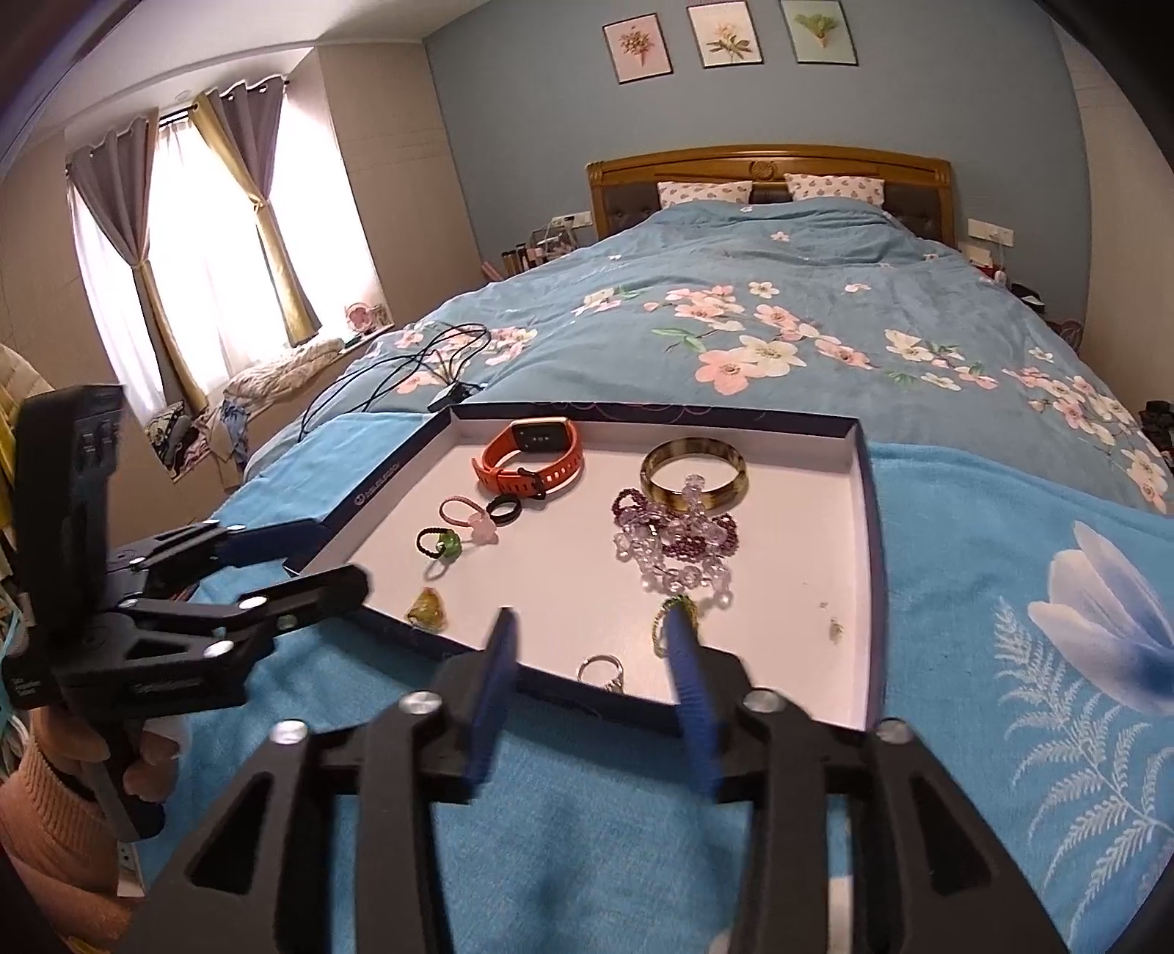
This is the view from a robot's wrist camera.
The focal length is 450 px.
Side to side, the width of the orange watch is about 70 mm.
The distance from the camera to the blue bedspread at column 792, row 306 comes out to 694 mm.
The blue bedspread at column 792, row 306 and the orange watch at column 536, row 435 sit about 643 mm from each other.
